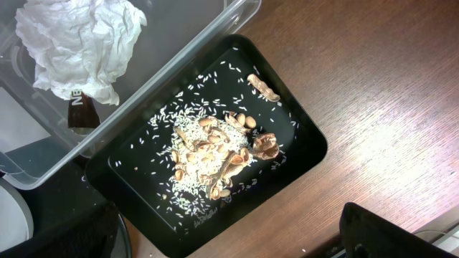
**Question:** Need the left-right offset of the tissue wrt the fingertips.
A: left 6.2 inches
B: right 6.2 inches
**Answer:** A

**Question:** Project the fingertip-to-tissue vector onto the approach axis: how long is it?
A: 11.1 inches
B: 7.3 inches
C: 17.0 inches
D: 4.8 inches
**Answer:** B

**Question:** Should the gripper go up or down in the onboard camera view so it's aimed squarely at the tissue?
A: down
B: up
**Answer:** B

